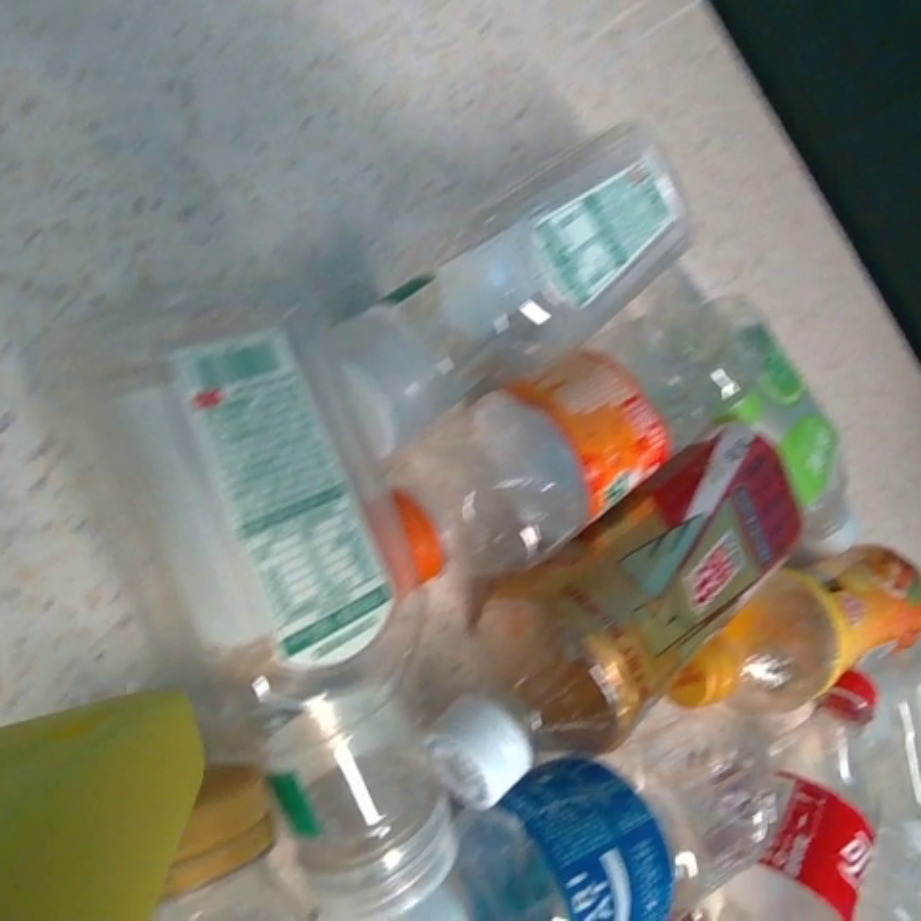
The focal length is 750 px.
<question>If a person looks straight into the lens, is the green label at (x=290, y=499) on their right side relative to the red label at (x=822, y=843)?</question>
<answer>yes</answer>
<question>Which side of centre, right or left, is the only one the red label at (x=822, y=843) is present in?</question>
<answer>right</answer>
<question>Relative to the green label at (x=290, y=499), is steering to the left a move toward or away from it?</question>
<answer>toward</answer>
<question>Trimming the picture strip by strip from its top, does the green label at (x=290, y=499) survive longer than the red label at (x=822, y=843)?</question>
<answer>no</answer>
